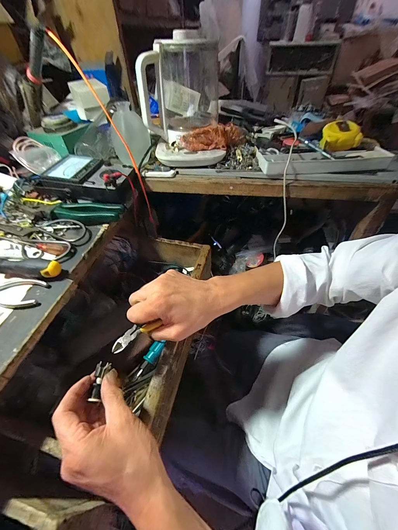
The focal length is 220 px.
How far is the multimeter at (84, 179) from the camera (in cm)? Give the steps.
Endpoints: (39, 177), (131, 189)
Actual size ≈ 20.3 cm
Apparent size = sqrt((131 - 39)^2 + (189 - 177)^2) = 93 px
Distance from the camera = focal length * actual size / apparent size = 220 * 20.3 / 93 = 48.0 cm
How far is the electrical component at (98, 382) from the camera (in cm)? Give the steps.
Endpoints: (105, 362), (92, 403)
Actual size ≈ 5.4 cm
Apparent size = sqrt((105 - 92)^2 + (403 - 362)^2) = 43 px
Distance from the camera = focal length * actual size / apparent size = 220 * 5.4 / 43 = 27.6 cm
